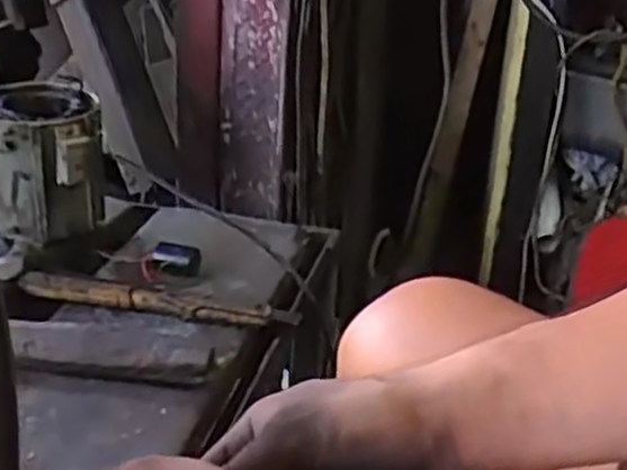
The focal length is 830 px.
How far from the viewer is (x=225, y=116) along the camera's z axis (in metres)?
1.034

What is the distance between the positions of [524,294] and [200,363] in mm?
688

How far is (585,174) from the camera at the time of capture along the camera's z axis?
4.187 feet

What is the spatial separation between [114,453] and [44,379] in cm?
10.8

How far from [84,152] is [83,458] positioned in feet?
1.053

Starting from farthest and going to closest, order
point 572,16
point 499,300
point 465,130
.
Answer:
point 465,130, point 572,16, point 499,300

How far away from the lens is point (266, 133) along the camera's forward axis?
1.026 meters

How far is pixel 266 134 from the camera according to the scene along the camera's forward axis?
1.025 metres

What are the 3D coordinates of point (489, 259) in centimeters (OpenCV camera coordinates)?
(26.8, 3.7, 126.1)

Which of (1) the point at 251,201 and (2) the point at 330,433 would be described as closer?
(2) the point at 330,433

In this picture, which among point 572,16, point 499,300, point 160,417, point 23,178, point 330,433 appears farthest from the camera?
point 572,16

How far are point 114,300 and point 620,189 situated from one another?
75.7 cm

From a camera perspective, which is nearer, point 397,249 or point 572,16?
point 572,16

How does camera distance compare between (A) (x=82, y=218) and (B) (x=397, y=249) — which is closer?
(A) (x=82, y=218)

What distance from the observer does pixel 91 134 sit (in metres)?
0.816

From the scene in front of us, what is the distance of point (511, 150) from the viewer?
1.228 metres

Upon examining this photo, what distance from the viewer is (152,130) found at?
3.650 ft

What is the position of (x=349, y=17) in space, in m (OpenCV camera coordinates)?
(0.049, -0.299, 1.134)

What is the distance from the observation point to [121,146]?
1.096 m

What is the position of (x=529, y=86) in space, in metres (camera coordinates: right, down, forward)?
(0.314, -0.216, 1.197)

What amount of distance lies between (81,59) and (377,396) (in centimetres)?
77.8

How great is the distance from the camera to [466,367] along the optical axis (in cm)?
36.6

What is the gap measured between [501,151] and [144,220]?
561mm
